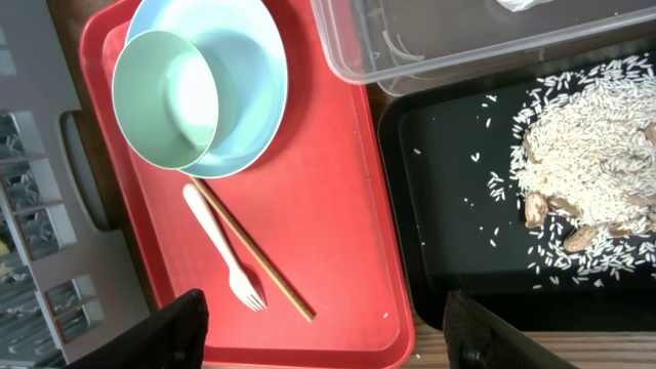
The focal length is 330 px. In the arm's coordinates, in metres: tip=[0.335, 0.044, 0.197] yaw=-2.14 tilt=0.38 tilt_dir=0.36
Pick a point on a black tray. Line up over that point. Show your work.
Black tray: pixel (428, 123)
Going straight down, the gripper lands at: (395, 183)
Error right in the picture: about 0.023 m
Error up in the picture: about 0.046 m
Picture right, in the arm's axes = (cos(yaw), sin(yaw)) = (cos(-2.14), sin(-2.14)) = (-0.539, -0.842)
Picture up, in the arm's axes = (-sin(yaw), cos(yaw)) = (0.842, -0.539)
Move = error right * picture right + error up * picture up = 0.023 * (-0.539, -0.842) + 0.046 * (0.842, -0.539) = (0.026, -0.044) m
Target = tip + move = (0.335, 0.044) + (0.026, -0.044) = (0.361, 0.000) m
Distance to move = sqrt(0.026^2 + (-0.044)^2) = 0.051 m
Lined up to begin with (within 0.02 m)? 0.051 >= 0.02, so no
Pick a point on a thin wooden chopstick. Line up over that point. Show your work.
Thin wooden chopstick: pixel (210, 198)
Going straight down, the gripper lands at: (395, 183)
Error right in the picture: about -0.191 m
Error up in the picture: about -0.033 m
Picture right, in the arm's axes = (cos(yaw), sin(yaw)) = (cos(-2.14), sin(-2.14)) = (-0.539, -0.842)
Picture up, in the arm's axes = (-sin(yaw), cos(yaw)) = (0.842, -0.539)
Move = error right * picture right + error up * picture up = -0.191 * (-0.539, -0.842) + (-0.033) * (0.842, -0.539) = (0.075, 0.179) m
Target = tip + move = (0.335, 0.044) + (0.075, 0.179) = (0.410, 0.223) m
Distance to move = sqrt(0.075^2 + 0.179^2) = 0.194 m
Lined up to begin with (within 0.02 m)? 0.194 >= 0.02, so no
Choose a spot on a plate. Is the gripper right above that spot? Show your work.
Plate: pixel (229, 26)
Going straight down, the gripper lands at: (395, 183)
Error right in the picture: about -0.156 m
Error up in the picture: about 0.132 m
Picture right, in the arm's axes = (cos(yaw), sin(yaw)) = (cos(-2.14), sin(-2.14)) = (-0.539, -0.842)
Picture up, in the arm's axes = (-sin(yaw), cos(yaw)) = (0.842, -0.539)
Move = error right * picture right + error up * picture up = -0.156 * (-0.539, -0.842) + 0.132 * (0.842, -0.539) = (0.195, 0.060) m
Target = tip + move = (0.335, 0.044) + (0.195, 0.060) = (0.530, 0.104) m
Distance to move = sqrt(0.195^2 + 0.060^2) = 0.204 m
Lined up (within 0.02 m)? 0.204 >= 0.02, so no
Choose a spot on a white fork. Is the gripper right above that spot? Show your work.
White fork: pixel (244, 291)
Going straight down, the gripper lands at: (395, 183)
Error right in the picture: about -0.155 m
Error up in the picture: about -0.132 m
Picture right, in the arm's axes = (cos(yaw), sin(yaw)) = (cos(-2.14), sin(-2.14)) = (-0.539, -0.842)
Picture up, in the arm's axes = (-sin(yaw), cos(yaw)) = (0.842, -0.539)
Move = error right * picture right + error up * picture up = -0.155 * (-0.539, -0.842) + (-0.132) * (0.842, -0.539) = (-0.028, 0.202) m
Target = tip + move = (0.335, 0.044) + (-0.028, 0.202) = (0.307, 0.246) m
Distance to move = sqrt((-0.028)^2 + 0.202^2) = 0.204 m
Lined up (within 0.02 m)? 0.204 >= 0.02, so no
